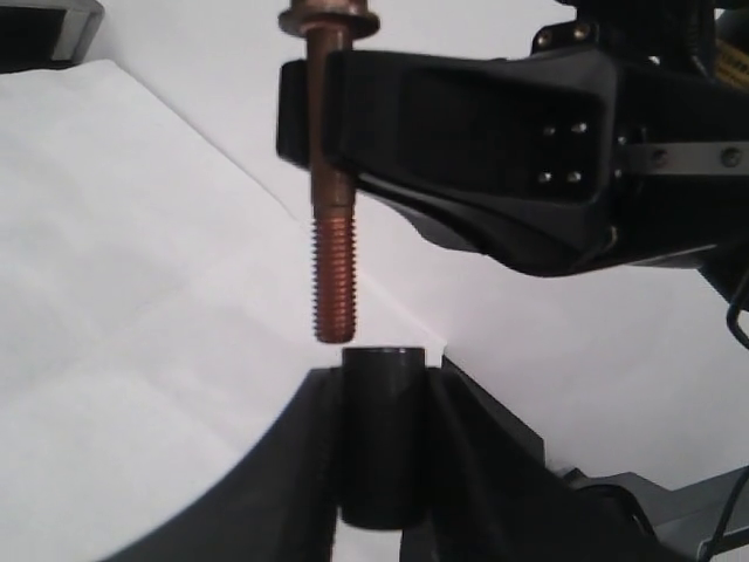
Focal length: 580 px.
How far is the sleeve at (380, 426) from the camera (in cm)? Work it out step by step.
True size ≈ 3.2 cm
Edge pixels: (377, 529), (383, 348)
Size in the image = sqrt((383 - 377)^2 + (529 - 348)^2) = 181 px
Depth = focal length * true size / size in the image = 580 * 3.2 / 181 = 10.3 cm
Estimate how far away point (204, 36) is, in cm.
74.0
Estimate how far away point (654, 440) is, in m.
0.748
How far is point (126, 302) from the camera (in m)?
0.512
